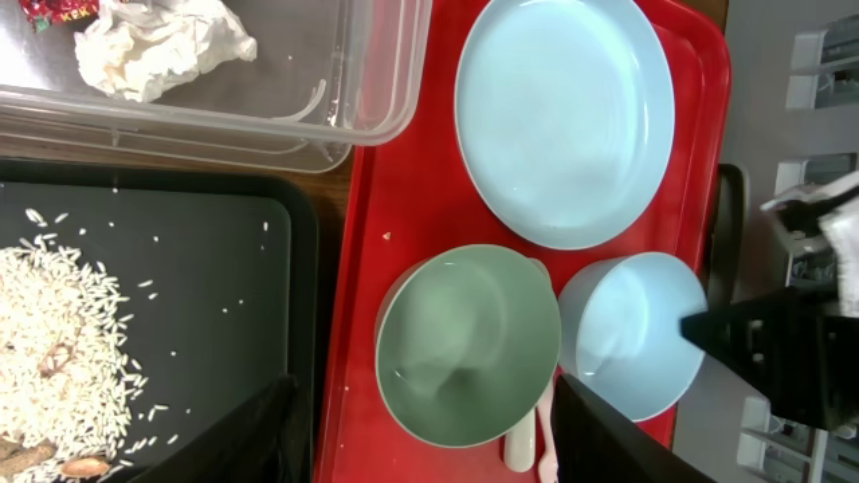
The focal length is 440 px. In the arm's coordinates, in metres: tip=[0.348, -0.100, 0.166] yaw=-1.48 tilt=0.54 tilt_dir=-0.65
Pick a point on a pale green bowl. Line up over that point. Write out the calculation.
Pale green bowl: pixel (470, 314)
Spot straight below the gripper: (318, 280)
Error right in the picture: about 0.101 m
Error up in the picture: about -0.028 m
Picture right, in the arm's axes = (cos(yaw), sin(yaw)) = (cos(-1.48), sin(-1.48)) = (0.091, -0.996)
Picture up, in the arm's axes = (-sin(yaw), cos(yaw)) = (0.996, 0.091)
Move = error right * picture right + error up * picture up = 0.101 * (0.091, -0.996) + (-0.028) * (0.996, 0.091) = (-0.019, -0.103) m
Target = tip + move = (0.348, -0.100) + (-0.019, -0.103) = (0.329, -0.203) m
Length of the move = sqrt((-0.019)^2 + (-0.103)^2) = 0.105 m
Lined up before the move (within 0.02 m)? 0.105 >= 0.02, so no
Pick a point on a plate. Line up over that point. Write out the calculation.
Plate: pixel (565, 91)
Spot straight below the gripper: (318, 280)
Error right in the picture: about 0.172 m
Error up in the picture: about 0.127 m
Picture right, in the arm's axes = (cos(yaw), sin(yaw)) = (cos(-1.48), sin(-1.48)) = (0.091, -0.996)
Picture up, in the arm's axes = (-sin(yaw), cos(yaw)) = (0.996, 0.091)
Move = error right * picture right + error up * picture up = 0.172 * (0.091, -0.996) + 0.127 * (0.996, 0.091) = (0.142, -0.160) m
Target = tip + move = (0.348, -0.100) + (0.142, -0.160) = (0.490, -0.260) m
Length of the move = sqrt(0.142^2 + (-0.160)^2) = 0.214 m
Lined up before the move (within 0.02 m)? 0.214 >= 0.02, so no
